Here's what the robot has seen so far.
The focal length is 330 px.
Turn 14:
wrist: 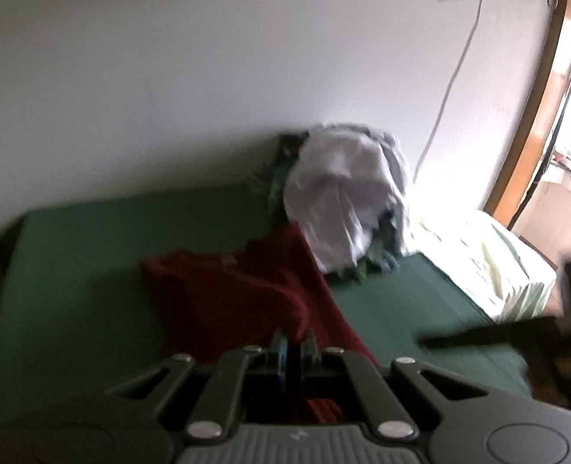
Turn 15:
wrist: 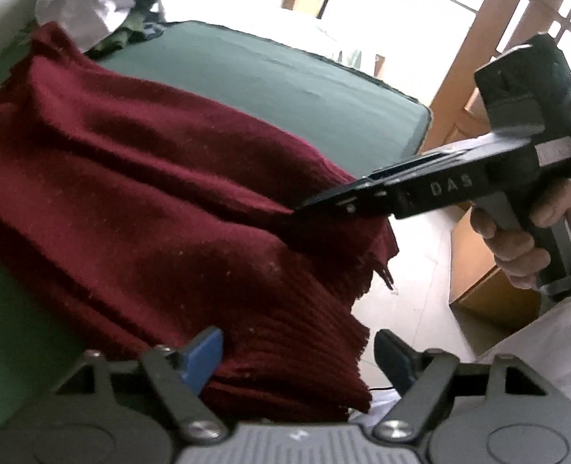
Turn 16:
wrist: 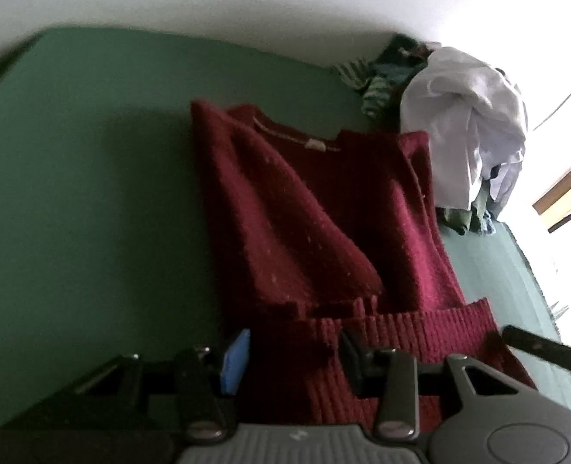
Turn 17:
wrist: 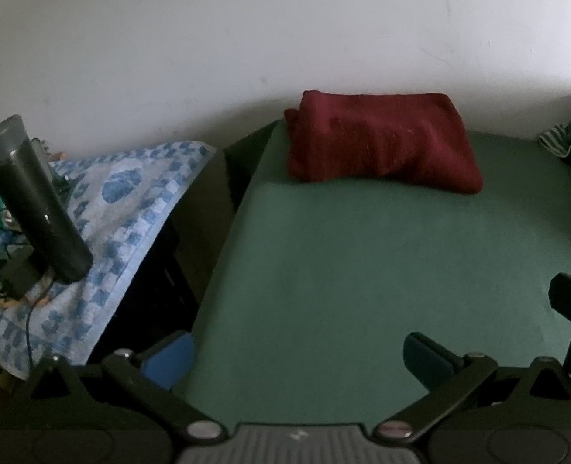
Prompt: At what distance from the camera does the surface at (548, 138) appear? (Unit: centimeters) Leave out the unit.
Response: 44.4

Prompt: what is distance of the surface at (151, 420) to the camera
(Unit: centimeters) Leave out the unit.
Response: 5.8

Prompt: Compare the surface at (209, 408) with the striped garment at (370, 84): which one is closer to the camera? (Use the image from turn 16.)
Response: surface at (209, 408)

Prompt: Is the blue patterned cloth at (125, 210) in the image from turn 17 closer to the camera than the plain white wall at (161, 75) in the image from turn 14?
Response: Yes.

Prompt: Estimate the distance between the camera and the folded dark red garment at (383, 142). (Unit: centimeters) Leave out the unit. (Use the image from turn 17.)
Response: 34.6

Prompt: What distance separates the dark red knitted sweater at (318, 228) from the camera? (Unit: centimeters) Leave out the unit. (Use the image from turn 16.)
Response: 21.1

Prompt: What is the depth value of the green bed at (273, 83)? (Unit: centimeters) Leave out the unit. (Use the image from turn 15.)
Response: 39.8

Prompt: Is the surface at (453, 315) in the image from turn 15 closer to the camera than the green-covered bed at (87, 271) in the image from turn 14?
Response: No.

